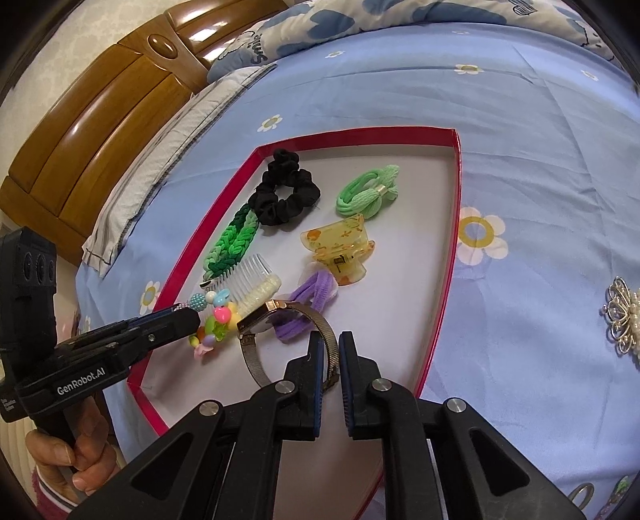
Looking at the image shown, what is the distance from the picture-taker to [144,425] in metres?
0.159

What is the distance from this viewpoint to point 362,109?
0.248 m

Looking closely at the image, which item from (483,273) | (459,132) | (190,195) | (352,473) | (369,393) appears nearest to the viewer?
(369,393)

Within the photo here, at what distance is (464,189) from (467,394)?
0.444ft

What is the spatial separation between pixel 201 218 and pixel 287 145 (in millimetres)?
137

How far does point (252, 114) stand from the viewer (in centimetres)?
38.8

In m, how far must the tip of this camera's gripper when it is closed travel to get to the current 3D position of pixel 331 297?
0.032

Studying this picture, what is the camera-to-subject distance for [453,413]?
0.198 ft

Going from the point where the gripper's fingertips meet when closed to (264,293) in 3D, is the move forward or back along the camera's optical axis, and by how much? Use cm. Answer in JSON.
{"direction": "forward", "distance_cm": 3.8}

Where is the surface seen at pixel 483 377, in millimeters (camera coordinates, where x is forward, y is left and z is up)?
(97, -79, -52)

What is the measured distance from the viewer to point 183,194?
1.121 feet

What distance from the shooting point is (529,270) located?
4.27 inches

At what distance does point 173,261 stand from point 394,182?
0.830 ft

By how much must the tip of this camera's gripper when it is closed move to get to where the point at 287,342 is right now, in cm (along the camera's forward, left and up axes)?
(1.9, 2.5, -0.6)

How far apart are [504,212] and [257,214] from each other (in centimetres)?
19.0

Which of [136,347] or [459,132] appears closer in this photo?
[136,347]

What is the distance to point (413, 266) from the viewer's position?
140 mm

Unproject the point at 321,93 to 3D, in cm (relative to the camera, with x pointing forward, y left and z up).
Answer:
(31.4, 0.7, 28.9)

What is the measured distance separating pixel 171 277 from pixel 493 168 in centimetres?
28.8

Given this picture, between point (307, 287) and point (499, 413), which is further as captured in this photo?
point (307, 287)

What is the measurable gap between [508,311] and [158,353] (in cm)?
28.0

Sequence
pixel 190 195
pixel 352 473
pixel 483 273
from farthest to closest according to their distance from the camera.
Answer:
pixel 190 195
pixel 483 273
pixel 352 473

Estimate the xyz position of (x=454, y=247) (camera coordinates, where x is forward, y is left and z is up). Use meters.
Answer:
(0.110, -0.064, 0.014)

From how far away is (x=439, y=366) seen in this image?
0.110 m

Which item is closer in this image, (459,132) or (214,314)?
(214,314)

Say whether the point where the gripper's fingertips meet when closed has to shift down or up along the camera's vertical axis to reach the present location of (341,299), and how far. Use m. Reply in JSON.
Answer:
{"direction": "up", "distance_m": 0.022}

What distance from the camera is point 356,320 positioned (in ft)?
0.455
